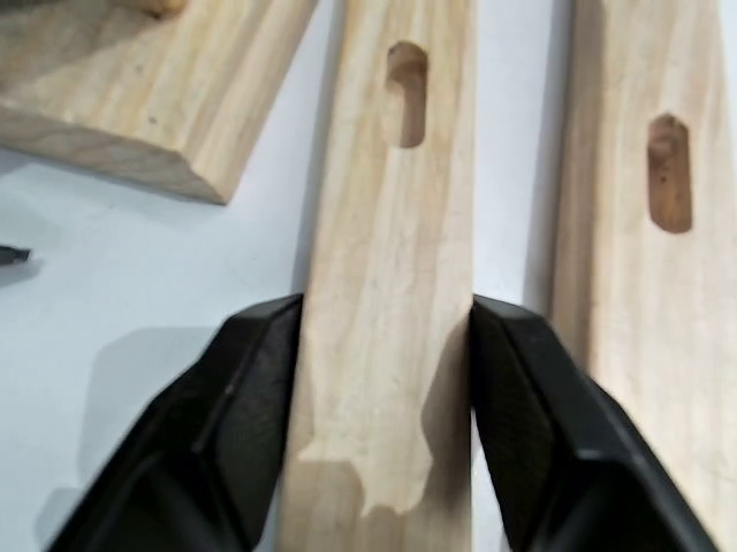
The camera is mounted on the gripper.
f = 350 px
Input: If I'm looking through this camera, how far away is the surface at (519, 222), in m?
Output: About 0.111 m.
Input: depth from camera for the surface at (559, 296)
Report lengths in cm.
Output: About 10.0 cm.
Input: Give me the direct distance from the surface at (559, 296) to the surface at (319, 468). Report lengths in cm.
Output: About 7.9 cm.
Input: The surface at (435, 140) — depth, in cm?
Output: About 9.4 cm.
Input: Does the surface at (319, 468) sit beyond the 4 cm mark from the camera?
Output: Yes.
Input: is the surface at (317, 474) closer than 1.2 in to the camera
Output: No.
